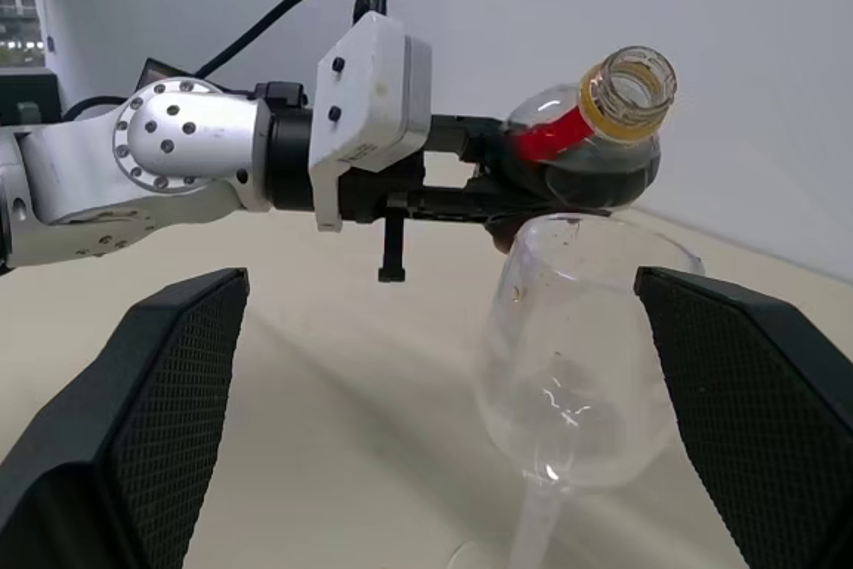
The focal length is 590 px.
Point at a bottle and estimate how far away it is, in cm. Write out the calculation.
Pixel: (586, 145)
Edges: (521, 182), (673, 100)
Span in the image = sqrt((673 - 521)**2 + (182 - 100)**2) = 173 px
Real span ~ 6.7 cm
Depth = focal length * real span / span in the image = 590 * 6.7 / 173 = 22.8 cm
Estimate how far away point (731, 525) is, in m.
0.075
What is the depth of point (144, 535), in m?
0.063
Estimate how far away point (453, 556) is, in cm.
26.6
